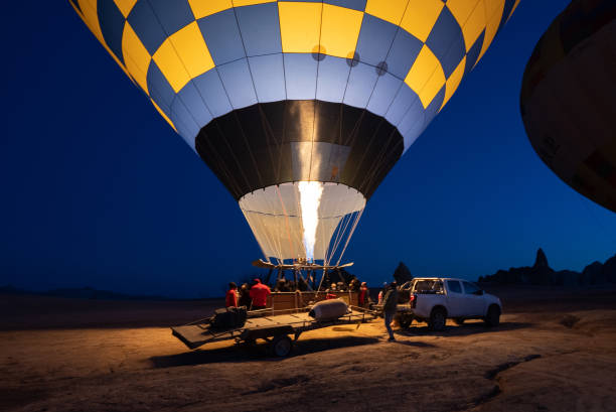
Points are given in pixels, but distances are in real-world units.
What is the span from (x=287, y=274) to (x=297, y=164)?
327cm

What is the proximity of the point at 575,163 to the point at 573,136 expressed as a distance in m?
0.78

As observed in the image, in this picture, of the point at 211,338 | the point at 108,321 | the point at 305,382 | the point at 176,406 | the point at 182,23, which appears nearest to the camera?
the point at 176,406

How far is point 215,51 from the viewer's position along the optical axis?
11.0 meters

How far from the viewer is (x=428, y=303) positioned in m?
10.2

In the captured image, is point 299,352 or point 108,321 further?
point 108,321

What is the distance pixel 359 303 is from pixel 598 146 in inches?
297

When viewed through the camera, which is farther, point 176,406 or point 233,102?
point 233,102

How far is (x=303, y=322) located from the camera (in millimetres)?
8008

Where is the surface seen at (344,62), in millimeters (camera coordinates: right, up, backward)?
(1027, 3996, -11055)

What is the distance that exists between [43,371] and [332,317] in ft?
17.1

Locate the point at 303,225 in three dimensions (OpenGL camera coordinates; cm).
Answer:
(-14, -58, -1202)

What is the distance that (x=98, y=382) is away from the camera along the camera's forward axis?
5609mm

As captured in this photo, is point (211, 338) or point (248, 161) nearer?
point (211, 338)

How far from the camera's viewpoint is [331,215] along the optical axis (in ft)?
40.9

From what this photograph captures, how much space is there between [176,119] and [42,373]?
854 centimetres

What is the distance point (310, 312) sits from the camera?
27.1 feet

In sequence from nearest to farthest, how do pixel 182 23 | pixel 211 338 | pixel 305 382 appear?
pixel 305 382
pixel 211 338
pixel 182 23

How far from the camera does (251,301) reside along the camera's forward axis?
10203mm

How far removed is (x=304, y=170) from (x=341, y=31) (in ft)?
12.8

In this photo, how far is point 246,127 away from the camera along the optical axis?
1134cm

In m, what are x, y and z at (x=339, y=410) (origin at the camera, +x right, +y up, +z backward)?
(0.32, -2.05, -3.96)

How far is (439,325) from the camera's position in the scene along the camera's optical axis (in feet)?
33.1
